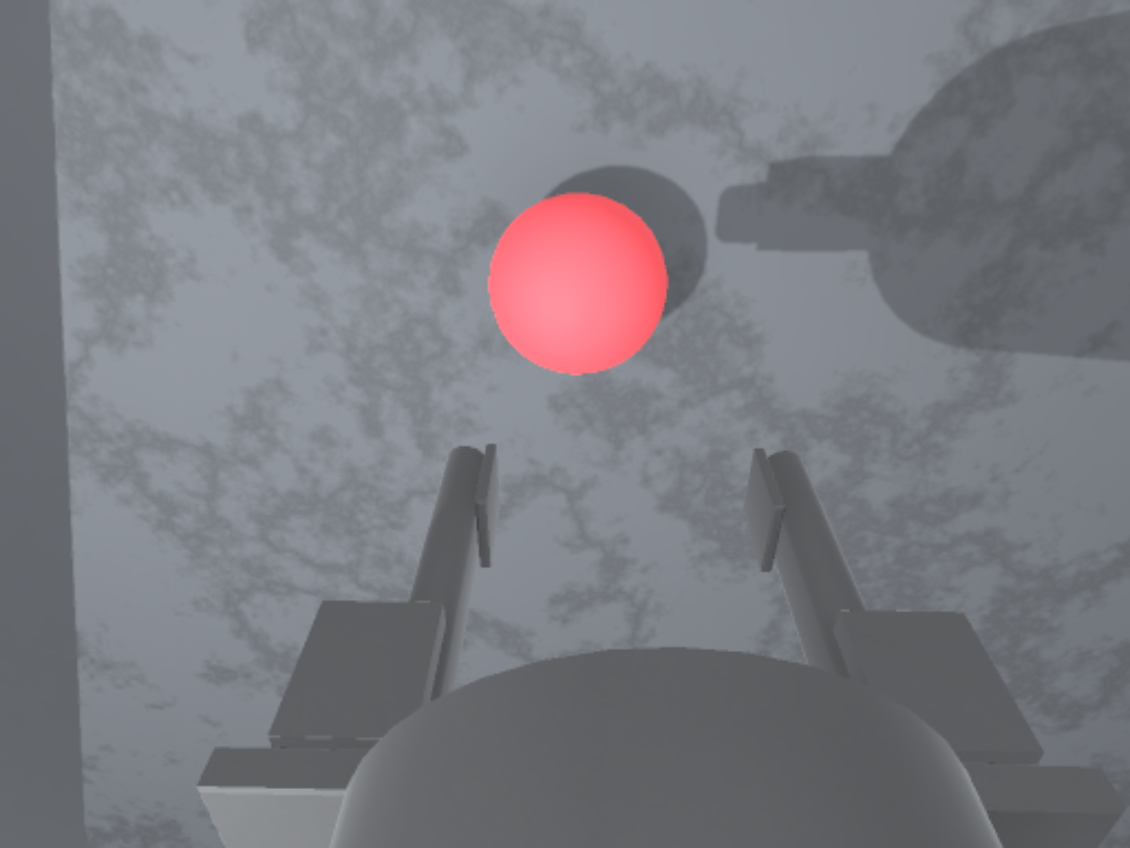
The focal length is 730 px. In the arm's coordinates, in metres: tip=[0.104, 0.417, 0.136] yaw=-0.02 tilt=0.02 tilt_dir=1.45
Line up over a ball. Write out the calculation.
Ball: pixel (577, 283)
Going straight down, the gripper lands at: (608, 298)
Offset right in the image: about -0.010 m
Offset up in the image: about 0.005 m
Image right, in the arm's axes = (cos(yaw), sin(yaw)) = (cos(-0.02), sin(-0.02)) = (1.000, -0.020)
Image up, in the arm's axes = (-sin(yaw), cos(yaw)) = (0.020, 1.000)
Move = offset right * image right + offset up * image up = -0.010 * (1.000, -0.020) + 0.005 * (0.020, 1.000) = (-0.010, 0.005) m
New position = tip + move = (0.104, 0.417) + (-0.010, 0.005) = (0.094, 0.422) m
Distance to move = sqrt((-0.010)^2 + 0.005^2) = 0.011 m
Lined up before moving (within 0.02 m)? 0.011 < 0.02, so yes
